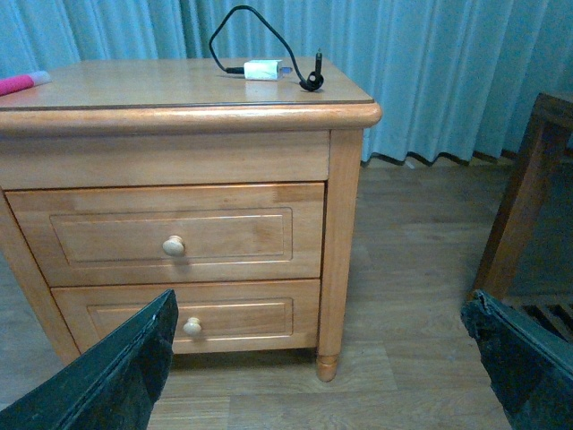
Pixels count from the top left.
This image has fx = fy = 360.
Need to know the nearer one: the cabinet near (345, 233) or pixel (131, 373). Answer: pixel (131, 373)
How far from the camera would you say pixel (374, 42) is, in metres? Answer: 1.230 metres
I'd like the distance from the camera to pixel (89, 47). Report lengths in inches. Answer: 42.4 inches
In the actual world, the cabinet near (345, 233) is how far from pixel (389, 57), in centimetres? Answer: 102.1 centimetres
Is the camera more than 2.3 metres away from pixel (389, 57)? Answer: no
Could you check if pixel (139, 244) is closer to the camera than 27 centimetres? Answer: no
